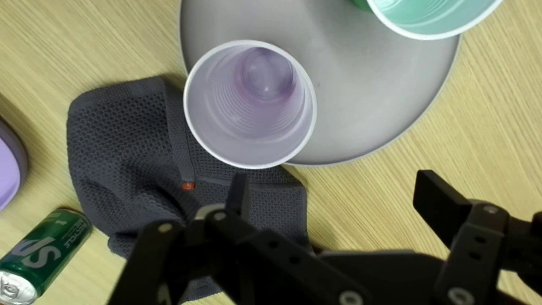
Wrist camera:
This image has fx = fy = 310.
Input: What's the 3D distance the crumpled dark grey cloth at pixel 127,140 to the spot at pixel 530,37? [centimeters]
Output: approx 40.6 centimeters
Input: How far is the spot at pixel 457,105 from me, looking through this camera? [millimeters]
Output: 321 millimeters from the camera.
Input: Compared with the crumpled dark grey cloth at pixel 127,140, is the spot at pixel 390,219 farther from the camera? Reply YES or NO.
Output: YES
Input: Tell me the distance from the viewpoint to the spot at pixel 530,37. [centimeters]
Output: Approximately 29.6 centimeters.
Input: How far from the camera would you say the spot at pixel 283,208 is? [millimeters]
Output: About 369 millimeters from the camera.
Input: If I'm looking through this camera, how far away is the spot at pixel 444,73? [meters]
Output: It's roughly 0.305 meters from the lens.
